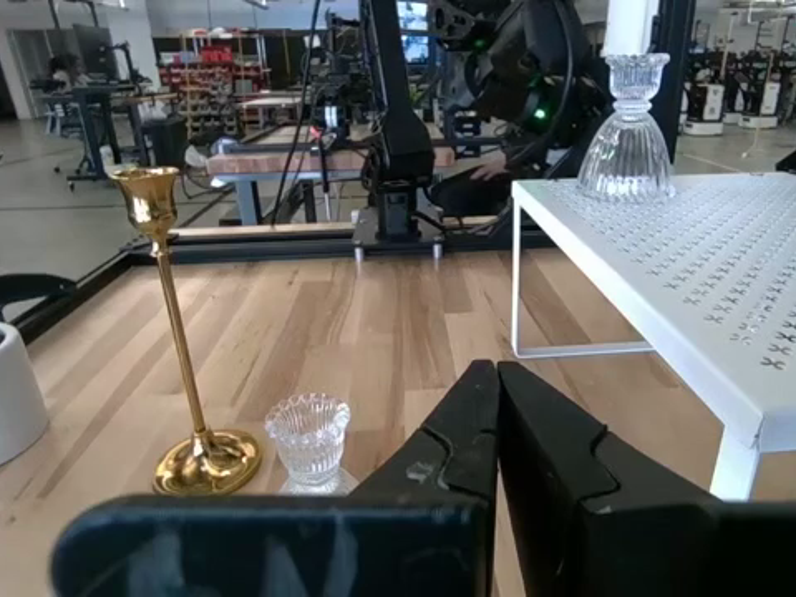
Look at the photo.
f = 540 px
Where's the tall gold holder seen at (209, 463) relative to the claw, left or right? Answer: Left
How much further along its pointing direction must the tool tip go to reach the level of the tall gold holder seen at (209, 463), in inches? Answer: Roughly 7.4 in
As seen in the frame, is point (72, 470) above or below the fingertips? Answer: Below
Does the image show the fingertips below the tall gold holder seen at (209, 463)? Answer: No
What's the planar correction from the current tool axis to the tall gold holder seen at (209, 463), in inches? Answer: 6.4 in to the left and 6.2 in down
